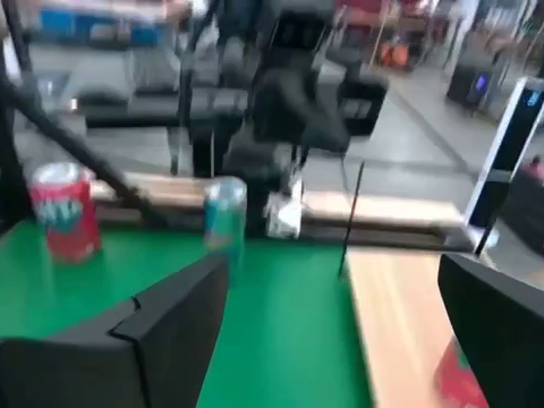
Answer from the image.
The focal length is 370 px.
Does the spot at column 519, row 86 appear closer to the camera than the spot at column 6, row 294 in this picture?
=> nope
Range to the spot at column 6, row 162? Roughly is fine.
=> 56 cm
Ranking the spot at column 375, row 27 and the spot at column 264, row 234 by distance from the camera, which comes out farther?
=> the spot at column 375, row 27
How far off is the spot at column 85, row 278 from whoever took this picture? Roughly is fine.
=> 51 cm
